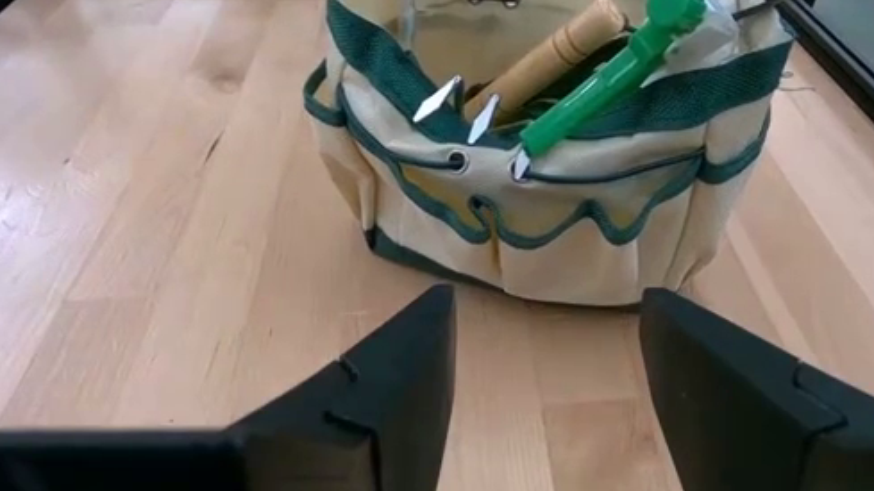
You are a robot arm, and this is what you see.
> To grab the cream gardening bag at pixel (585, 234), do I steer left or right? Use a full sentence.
To bring the tool in line with the cream gardening bag, nudge it right.
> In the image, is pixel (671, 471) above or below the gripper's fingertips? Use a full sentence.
In the image, pixel (671, 471) is below the gripper's fingertips.
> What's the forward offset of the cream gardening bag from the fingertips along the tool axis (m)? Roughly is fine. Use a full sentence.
The cream gardening bag lies ahead of the gripper tips, along the gripper axis, by 0.12 meters.
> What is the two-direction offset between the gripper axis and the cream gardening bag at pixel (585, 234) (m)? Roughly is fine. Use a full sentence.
The in-plane displacement from the gripper axis to the cream gardening bag at pixel (585, 234) amounts to 0.02 meters right and 0.03 meters down.
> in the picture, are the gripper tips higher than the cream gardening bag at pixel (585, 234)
No.
